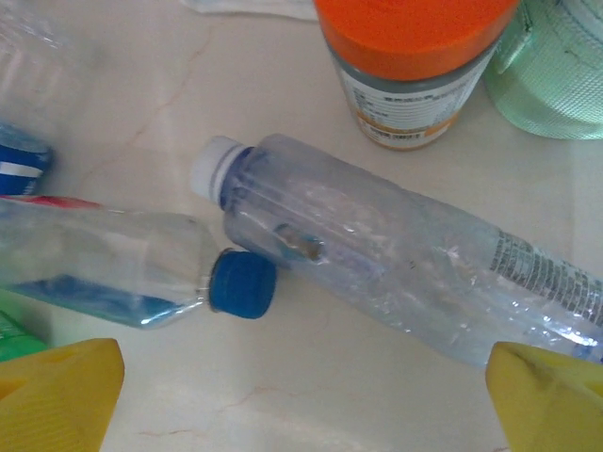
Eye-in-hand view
On screen, relative to the blue-capped bottle seen at column 133, row 268, is the green bottle seen at column 17, row 343 up or down?
Answer: Down.
Is the blue-capped bottle seen at column 133, row 268 currently to the right of your hand?
Answer: No.
To line up with the green bottle seen at column 17, row 343, should the gripper slide right or left?
Answer: Left.
